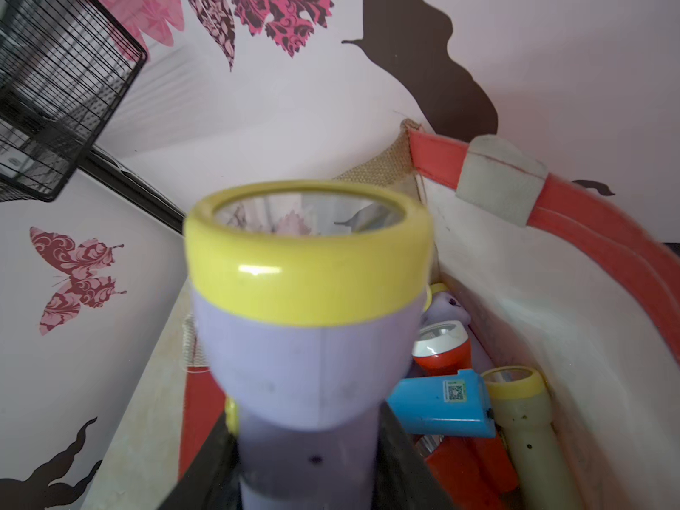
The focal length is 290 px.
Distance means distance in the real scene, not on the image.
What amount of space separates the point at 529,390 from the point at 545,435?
0.031 metres

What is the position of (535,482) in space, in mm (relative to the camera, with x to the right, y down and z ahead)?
(143, 158, 237)

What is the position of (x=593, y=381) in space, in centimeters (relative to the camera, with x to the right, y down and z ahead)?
(13.0, 6.1, 16.7)

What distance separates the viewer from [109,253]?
521 millimetres

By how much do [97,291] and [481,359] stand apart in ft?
2.117

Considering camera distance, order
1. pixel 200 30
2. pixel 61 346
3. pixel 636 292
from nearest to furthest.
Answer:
pixel 636 292, pixel 200 30, pixel 61 346

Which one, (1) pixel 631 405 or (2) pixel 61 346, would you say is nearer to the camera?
(1) pixel 631 405

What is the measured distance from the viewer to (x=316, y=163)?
0.376m

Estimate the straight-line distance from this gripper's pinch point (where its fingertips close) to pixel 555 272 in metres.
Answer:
0.140

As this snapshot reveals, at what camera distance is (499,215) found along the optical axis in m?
0.166

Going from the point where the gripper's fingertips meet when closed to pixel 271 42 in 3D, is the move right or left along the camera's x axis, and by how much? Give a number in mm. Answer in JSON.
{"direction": "left", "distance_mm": 53}

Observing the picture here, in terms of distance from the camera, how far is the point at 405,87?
26.5 cm

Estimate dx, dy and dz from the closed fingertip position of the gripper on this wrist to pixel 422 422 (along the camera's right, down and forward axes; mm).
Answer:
(69, 66, 125)

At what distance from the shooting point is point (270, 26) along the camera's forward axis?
24.1 cm

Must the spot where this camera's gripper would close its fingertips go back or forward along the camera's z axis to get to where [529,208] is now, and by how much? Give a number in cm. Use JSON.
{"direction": "forward", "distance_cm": 5.3}

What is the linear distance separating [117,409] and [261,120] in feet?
2.031

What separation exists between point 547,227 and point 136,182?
0.656 m

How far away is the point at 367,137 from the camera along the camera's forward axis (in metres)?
0.322

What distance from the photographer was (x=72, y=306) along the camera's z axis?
0.477 m

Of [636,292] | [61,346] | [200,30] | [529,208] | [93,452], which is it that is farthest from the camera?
[93,452]

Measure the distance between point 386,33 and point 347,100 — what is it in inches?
2.70

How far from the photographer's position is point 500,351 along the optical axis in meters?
0.282

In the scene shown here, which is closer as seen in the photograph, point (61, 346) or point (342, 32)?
point (342, 32)

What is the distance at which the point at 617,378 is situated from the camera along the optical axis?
0.477 ft

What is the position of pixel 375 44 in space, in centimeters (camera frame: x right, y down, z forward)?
(2.8, -16.4, 23.9)

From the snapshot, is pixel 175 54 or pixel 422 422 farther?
pixel 175 54

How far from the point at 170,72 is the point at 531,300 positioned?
399mm
